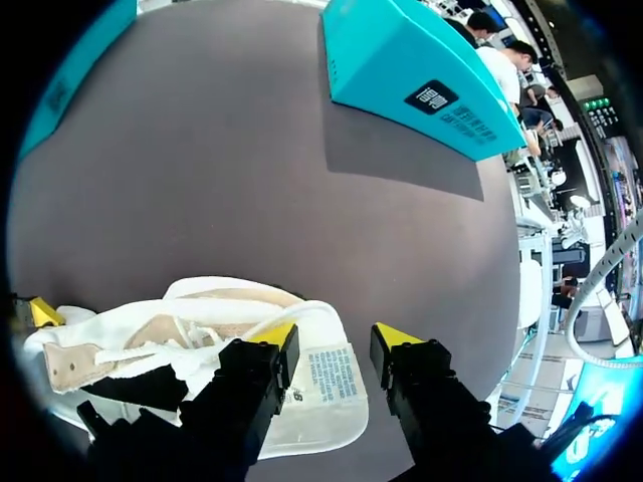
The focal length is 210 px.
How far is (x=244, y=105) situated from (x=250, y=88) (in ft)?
0.090

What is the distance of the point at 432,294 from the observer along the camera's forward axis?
25.6 cm

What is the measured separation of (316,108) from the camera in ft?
0.651

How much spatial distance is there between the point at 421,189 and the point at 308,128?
0.540 ft

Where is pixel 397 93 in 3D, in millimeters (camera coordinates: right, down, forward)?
(71, -179, 192)

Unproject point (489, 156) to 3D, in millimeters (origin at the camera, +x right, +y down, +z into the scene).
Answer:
(325, -193, 330)

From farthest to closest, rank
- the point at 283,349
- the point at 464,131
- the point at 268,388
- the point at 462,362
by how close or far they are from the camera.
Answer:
the point at 462,362 > the point at 464,131 > the point at 283,349 > the point at 268,388

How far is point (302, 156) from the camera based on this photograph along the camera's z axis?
0.617 ft

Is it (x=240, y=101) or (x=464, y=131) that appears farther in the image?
(x=464, y=131)

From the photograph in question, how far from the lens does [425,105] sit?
209 millimetres

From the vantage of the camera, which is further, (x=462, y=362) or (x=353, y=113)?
(x=462, y=362)

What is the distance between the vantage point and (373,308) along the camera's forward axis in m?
0.211

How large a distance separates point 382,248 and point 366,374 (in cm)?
14.0

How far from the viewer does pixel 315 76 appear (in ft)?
0.660

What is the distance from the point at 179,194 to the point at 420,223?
265mm

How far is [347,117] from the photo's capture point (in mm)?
216

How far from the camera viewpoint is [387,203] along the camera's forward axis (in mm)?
230

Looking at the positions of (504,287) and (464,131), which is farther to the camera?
(504,287)

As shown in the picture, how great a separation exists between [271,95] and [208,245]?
16.6cm

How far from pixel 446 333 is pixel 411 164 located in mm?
253

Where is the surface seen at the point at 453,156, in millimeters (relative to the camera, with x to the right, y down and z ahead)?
(216, -167, 320)

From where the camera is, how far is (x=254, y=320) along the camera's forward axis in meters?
0.128

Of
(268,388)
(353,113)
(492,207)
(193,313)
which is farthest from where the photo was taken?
(492,207)
